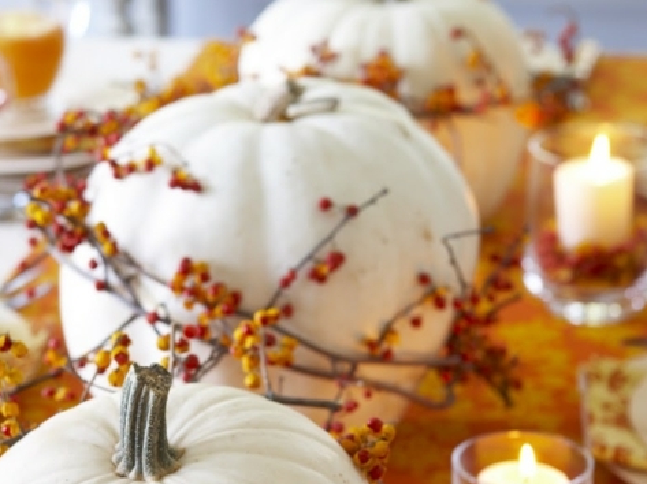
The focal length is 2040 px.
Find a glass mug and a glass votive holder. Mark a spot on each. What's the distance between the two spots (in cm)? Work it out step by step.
Glass mug: at (19, 19), depth: about 172.9 cm
Glass votive holder: at (595, 220), depth: about 137.6 cm
Difference in the image plane: about 47.1 cm
Depth difference = 172.9 - 137.6 = 35.3 cm
Total distance = sqrt(difference in the image plane^2 + depth difference^2) = sqrt(47.1^2 + 35.3^2) = 58.9 cm
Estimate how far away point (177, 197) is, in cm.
114.6
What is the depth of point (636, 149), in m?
1.409
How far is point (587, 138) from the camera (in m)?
1.414
